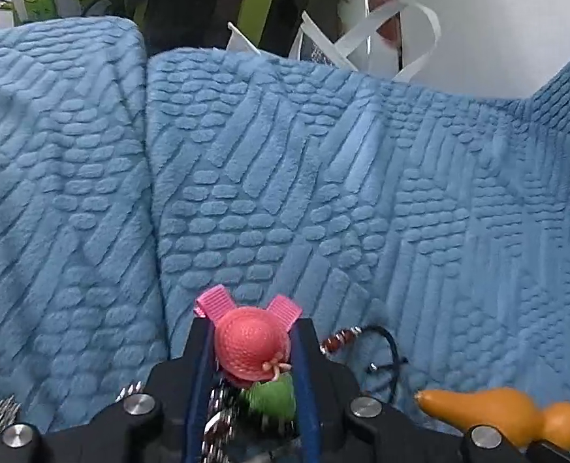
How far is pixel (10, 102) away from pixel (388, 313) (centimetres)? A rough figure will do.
Just about 23 cm.
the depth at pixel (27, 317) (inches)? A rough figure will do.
5 in from the camera.
